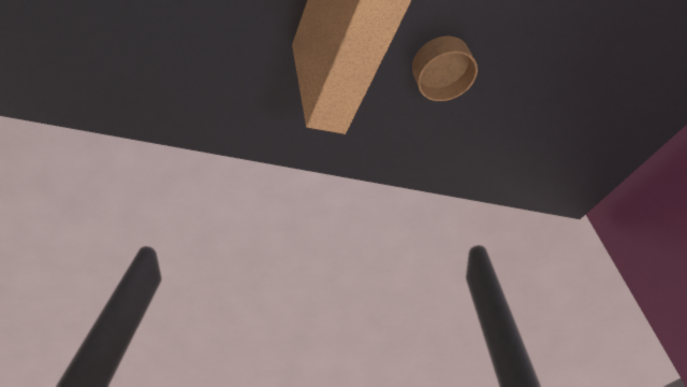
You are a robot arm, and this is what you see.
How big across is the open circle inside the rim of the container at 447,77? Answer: 2 inches
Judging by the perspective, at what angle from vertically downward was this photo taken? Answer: 50 degrees
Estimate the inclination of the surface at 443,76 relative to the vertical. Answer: 90 degrees
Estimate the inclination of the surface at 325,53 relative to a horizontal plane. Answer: 90 degrees
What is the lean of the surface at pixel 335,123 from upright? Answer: 90 degrees
